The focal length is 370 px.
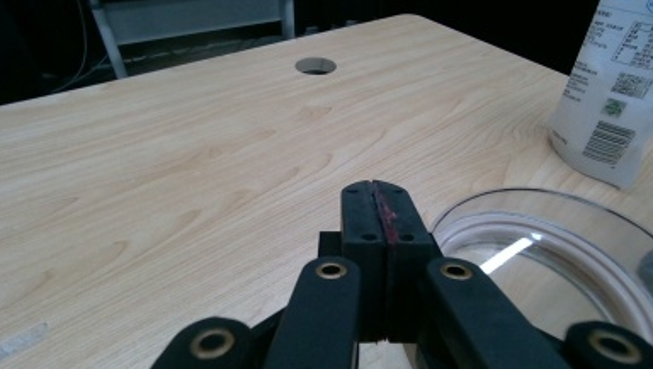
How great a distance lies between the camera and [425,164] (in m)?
0.313

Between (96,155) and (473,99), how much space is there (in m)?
0.368

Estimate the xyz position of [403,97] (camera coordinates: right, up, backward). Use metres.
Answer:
(0.083, 0.093, -0.395)

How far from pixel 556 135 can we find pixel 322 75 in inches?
9.73

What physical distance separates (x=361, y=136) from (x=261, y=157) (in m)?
0.093

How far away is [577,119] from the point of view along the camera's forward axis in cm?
29.5

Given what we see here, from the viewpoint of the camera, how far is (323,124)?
35.2 centimetres

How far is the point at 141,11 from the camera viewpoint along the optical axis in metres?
1.373

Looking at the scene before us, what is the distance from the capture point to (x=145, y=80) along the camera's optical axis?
1.320 feet

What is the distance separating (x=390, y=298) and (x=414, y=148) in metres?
0.261

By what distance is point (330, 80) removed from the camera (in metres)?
0.418

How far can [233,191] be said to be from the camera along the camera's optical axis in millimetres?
281

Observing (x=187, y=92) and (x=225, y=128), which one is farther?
(x=187, y=92)

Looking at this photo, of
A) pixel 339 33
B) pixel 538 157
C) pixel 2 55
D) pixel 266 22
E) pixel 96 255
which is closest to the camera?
pixel 96 255

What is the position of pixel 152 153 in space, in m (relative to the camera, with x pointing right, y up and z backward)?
(-0.145, 0.025, -0.311)

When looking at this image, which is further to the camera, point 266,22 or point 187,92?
point 266,22

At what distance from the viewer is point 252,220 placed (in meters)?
0.259
